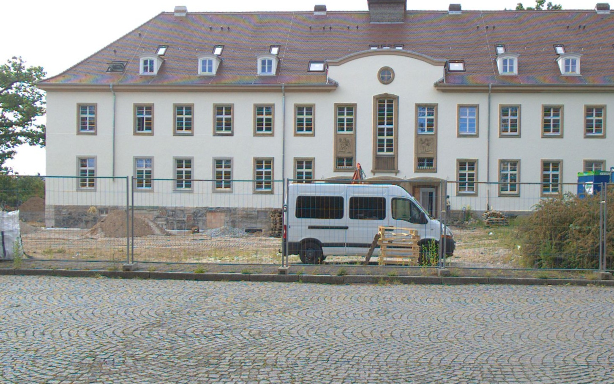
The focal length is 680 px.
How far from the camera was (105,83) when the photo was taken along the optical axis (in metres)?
51.1

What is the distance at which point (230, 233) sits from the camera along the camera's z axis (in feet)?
136

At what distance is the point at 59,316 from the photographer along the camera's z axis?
9.33 meters

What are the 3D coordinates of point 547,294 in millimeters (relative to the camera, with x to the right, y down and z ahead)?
(4290, 1741, 11906)

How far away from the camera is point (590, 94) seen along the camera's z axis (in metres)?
47.3

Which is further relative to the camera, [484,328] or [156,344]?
[484,328]

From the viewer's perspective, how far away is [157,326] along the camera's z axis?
8638 millimetres

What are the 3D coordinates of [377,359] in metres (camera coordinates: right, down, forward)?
(0.71, 1.62, 6.84)

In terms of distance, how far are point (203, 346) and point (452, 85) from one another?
141ft

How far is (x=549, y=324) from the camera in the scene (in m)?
8.70

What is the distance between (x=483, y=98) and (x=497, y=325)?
136 feet

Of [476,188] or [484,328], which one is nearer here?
[484,328]

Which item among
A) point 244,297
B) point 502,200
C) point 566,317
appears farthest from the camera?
point 502,200

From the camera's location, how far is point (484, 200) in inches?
1891

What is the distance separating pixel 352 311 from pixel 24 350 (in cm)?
438

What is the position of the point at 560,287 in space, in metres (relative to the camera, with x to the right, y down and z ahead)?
(5.06, 1.82, 13.32)

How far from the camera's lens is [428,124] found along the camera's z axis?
48781mm

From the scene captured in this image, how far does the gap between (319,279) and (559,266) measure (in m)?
5.76

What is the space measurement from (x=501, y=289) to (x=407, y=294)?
223 centimetres

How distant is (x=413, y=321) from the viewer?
8.99 meters

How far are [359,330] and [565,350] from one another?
94.9 inches

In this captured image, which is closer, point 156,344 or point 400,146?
point 156,344

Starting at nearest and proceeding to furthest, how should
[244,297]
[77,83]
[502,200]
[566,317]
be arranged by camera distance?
[566,317]
[244,297]
[502,200]
[77,83]
